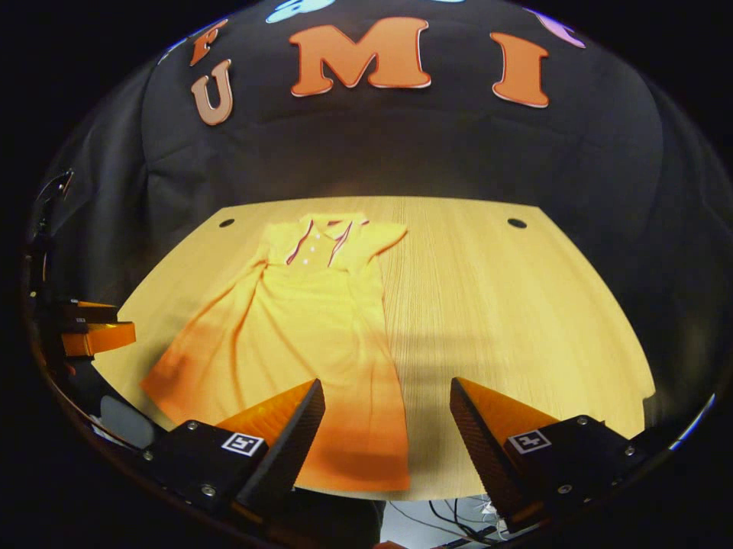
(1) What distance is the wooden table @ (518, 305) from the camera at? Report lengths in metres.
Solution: I'd estimate 0.302 metres.
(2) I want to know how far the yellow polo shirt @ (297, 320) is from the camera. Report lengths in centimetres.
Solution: 30.6 centimetres.
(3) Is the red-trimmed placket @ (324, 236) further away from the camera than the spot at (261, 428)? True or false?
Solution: true
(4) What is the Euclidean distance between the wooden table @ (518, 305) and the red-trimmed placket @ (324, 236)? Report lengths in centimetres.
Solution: 39.7 centimetres or so.
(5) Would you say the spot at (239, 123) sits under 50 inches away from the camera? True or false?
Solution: true
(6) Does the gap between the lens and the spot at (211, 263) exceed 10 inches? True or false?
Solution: true
